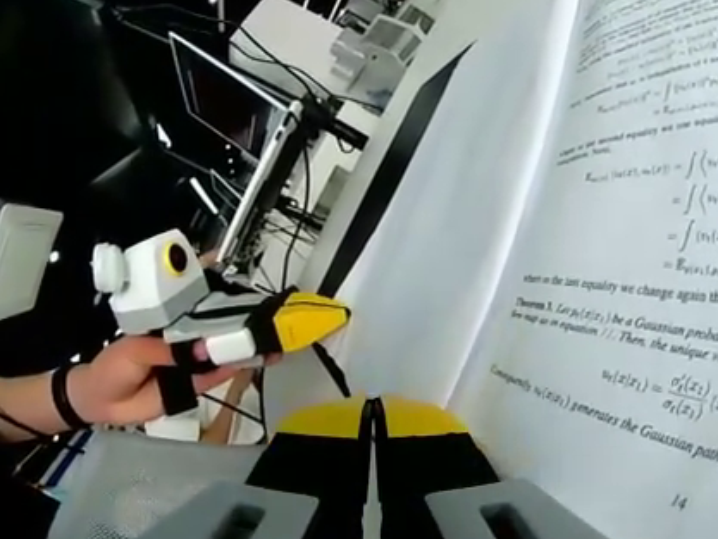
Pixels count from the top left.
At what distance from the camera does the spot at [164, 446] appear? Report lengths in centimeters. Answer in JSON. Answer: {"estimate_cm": 26.9}
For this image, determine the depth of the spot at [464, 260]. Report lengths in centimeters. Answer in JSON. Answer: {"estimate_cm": 14.2}
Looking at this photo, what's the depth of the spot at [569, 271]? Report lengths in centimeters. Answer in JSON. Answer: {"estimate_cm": 8.5}
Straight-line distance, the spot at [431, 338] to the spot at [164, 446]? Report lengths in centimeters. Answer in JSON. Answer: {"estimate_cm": 27.9}
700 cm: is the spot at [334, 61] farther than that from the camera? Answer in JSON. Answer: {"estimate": false}
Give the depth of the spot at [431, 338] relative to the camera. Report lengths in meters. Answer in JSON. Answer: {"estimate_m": 0.138}
